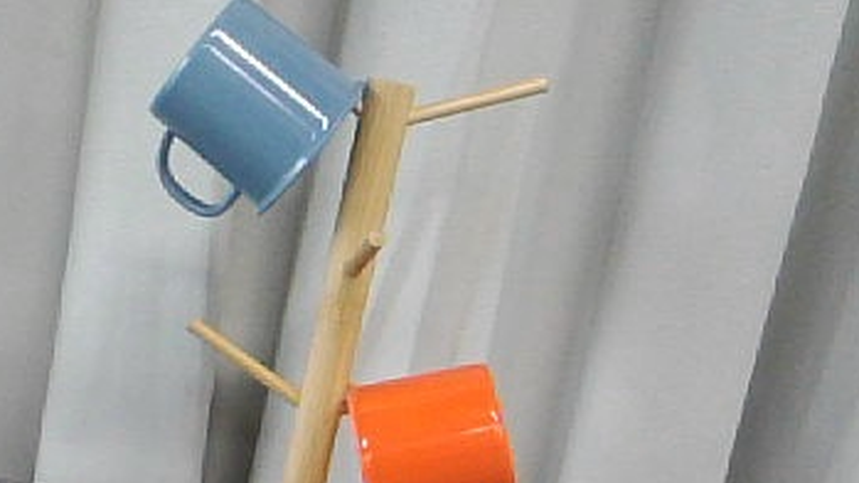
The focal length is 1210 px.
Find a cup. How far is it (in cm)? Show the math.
Position in the image: (254, 99)
Opposite edges: (176, 71), (304, 168)
Size in the image = sqrt((304 - 176)^2 + (168 - 71)^2) = 161 px
True size ≈ 6.6 cm
Depth = focal length * true size / size in the image = 1210 * 6.6 / 161 = 49.6 cm
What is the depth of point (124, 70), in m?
0.679
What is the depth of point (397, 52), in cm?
66.3
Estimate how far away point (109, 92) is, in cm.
68.5
